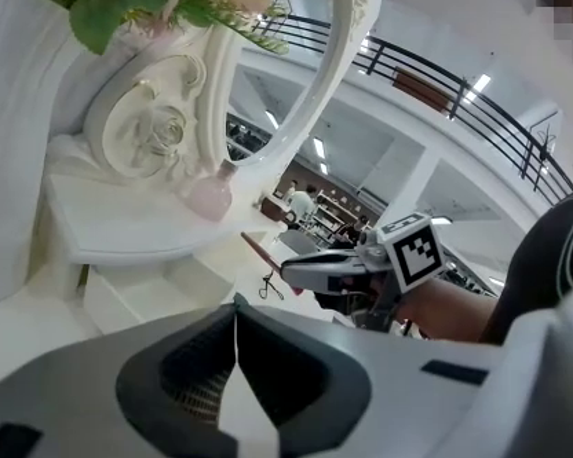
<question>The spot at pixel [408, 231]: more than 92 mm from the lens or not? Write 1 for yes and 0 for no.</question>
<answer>1</answer>
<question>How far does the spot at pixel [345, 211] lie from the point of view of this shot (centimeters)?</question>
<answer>That's 435.8 cm.</answer>
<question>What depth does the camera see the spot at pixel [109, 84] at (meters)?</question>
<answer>Maybe 0.141 m.</answer>
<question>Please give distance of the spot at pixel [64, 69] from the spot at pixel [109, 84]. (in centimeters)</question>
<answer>roughly 11.1 cm</answer>
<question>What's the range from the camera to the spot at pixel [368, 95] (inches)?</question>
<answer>The camera is 95.5 in from the spot at pixel [368, 95].</answer>
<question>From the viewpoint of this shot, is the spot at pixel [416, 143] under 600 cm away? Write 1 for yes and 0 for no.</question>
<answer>1</answer>
